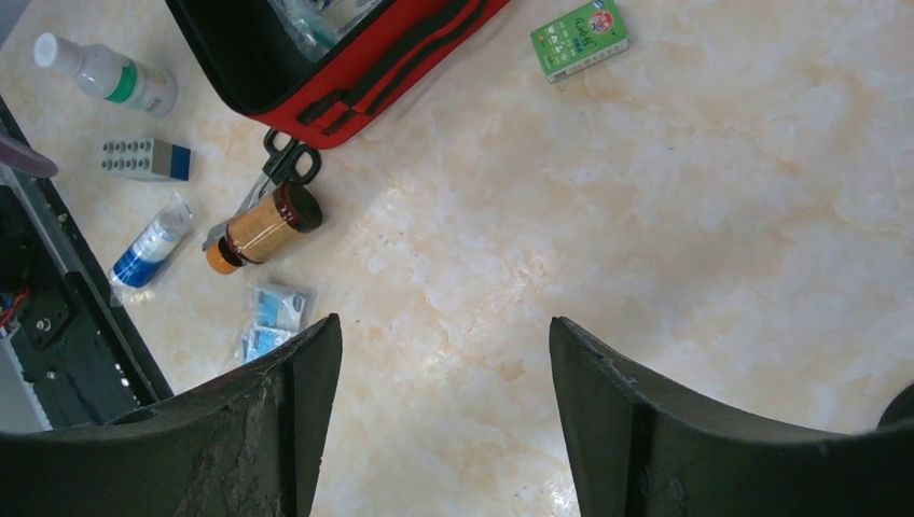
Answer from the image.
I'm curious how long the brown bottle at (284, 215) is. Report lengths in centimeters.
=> It's about 10.4 cm long.
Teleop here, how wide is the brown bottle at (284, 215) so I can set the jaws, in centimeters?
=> I'd estimate 4.0 cm.
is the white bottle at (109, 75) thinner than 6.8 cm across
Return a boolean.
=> true
